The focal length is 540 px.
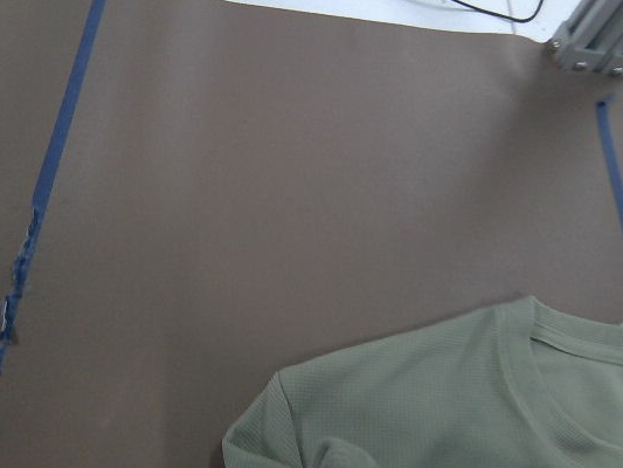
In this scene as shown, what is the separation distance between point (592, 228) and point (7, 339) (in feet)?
1.247

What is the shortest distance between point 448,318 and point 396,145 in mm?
130

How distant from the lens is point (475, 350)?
0.332 m

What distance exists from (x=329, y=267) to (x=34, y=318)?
174 millimetres

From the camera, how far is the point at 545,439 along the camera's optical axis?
313 mm

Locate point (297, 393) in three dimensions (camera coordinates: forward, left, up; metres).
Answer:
(0.306, 0.008, -0.090)

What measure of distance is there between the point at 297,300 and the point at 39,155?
19.2cm

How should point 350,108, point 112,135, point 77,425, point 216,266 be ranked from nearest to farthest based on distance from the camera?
point 77,425, point 216,266, point 112,135, point 350,108

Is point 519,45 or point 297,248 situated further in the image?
point 519,45

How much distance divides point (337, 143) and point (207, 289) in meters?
0.141

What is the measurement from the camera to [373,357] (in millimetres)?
321

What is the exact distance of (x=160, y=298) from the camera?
1.050 feet

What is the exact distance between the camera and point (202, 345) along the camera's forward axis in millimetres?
311

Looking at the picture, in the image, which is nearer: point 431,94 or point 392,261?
point 392,261

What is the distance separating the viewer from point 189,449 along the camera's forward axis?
28.6 centimetres

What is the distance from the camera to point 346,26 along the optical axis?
0.438 metres

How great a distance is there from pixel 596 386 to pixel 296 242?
0.204 meters

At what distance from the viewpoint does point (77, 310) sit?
0.310 m

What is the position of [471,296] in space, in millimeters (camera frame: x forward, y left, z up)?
(348, -102, -40)

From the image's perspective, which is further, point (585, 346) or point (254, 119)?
point (254, 119)

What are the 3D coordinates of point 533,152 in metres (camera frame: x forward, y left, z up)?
(0.407, -0.165, 0.061)

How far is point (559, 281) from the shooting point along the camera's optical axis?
0.362 meters

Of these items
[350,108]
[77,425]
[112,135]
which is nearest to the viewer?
[77,425]
